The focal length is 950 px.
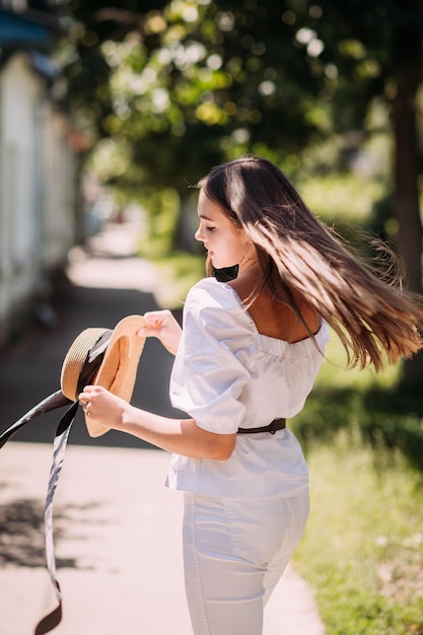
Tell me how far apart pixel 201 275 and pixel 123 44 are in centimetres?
1108

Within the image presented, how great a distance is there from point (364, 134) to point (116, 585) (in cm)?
1052

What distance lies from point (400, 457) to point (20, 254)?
9667 millimetres

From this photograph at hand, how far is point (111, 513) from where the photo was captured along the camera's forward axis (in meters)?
5.96

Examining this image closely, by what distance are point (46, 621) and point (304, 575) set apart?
9.28ft

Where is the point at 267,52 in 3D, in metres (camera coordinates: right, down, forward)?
(0.46, -2.19, 7.84)

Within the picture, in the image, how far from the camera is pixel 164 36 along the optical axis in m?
10.9

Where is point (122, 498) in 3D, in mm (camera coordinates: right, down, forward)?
(-594, 1204, 6328)

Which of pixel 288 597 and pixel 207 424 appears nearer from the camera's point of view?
pixel 207 424

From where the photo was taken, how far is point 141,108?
46.1 feet

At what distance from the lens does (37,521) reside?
572cm

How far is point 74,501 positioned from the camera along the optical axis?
623 cm

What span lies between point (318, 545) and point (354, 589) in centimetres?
69

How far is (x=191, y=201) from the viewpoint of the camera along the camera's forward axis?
1406 inches

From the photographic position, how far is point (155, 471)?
23.2ft

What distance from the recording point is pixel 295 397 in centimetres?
250

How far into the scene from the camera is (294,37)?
7.94 meters

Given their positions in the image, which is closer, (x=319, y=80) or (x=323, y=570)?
(x=323, y=570)

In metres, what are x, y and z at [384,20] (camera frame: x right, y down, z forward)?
(1.45, -2.47, 7.93)

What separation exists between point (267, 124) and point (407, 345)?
7.87 meters

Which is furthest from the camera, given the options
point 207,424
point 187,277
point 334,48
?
point 187,277

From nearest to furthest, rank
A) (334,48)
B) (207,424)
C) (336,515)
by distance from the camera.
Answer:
(207,424), (336,515), (334,48)

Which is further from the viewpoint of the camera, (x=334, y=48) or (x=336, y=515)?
(x=334, y=48)
